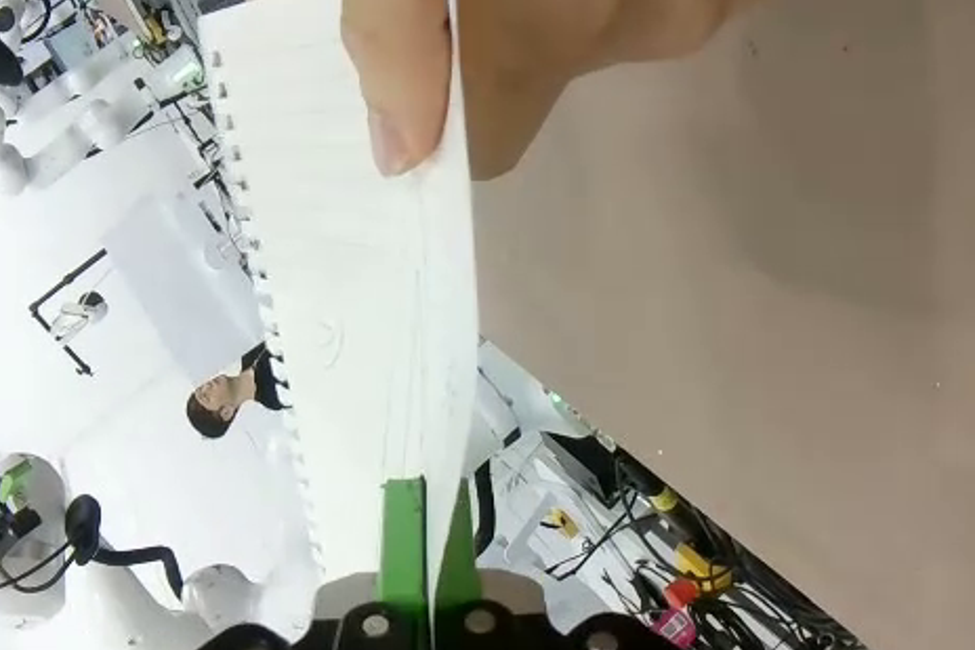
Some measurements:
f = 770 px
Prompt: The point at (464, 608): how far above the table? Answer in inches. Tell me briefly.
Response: Its height is 7 inches.

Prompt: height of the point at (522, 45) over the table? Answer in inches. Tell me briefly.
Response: Its height is 4 inches.

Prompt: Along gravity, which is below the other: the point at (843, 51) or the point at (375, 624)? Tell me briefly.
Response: The point at (843, 51) is lower.

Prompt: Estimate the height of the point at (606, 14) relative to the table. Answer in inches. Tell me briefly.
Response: Its height is 4 inches.

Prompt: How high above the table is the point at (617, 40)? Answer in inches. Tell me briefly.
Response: It's 4 inches up.

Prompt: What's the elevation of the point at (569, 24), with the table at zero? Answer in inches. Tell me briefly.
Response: Its height is 4 inches.

